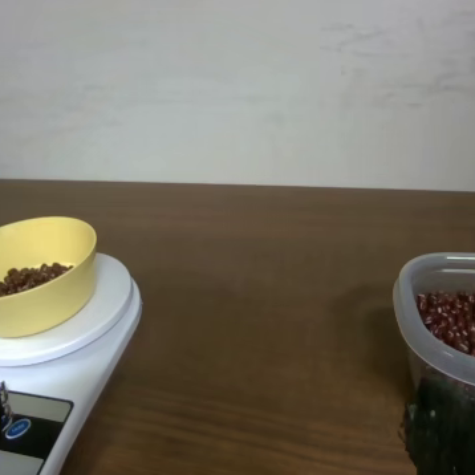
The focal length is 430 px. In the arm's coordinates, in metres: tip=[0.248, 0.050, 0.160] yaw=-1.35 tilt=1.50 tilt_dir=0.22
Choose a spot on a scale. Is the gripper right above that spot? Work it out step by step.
Scale: pixel (76, 356)
Spot straight below the gripper: below the image
Error right in the image ≈ -0.112 m
Error up in the image ≈ 0.168 m
Image right, in the arm's axes = (cos(yaw), sin(yaw)) = (cos(-1.35), sin(-1.35)) = (0.219, -0.976)
Image up, in the arm's axes = (-sin(yaw), cos(yaw)) = (0.976, 0.219)
Move = error right · image right + error up · image up = -0.112 · (0.219, -0.976) + 0.168 · (0.976, 0.219) = (0.139, 0.146) m
Target = tip + move = (0.248, 0.050) + (0.139, 0.146) = (0.387, 0.196) m
Distance to move = √(0.139² + 0.146²) = 0.202 m
Lined up (within 0.02 m)? 0.202 ≥ 0.02, so no
